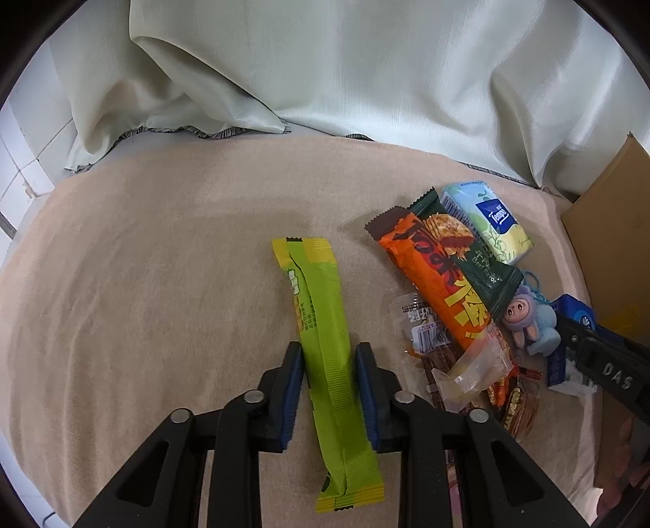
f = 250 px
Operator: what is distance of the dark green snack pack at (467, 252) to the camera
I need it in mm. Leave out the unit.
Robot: 129
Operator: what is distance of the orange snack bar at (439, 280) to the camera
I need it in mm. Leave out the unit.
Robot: 122
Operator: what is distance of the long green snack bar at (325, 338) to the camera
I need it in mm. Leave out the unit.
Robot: 106
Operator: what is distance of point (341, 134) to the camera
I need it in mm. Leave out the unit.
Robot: 191
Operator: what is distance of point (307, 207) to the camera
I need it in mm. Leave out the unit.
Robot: 152
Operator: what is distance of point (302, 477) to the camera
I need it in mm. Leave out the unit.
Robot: 90
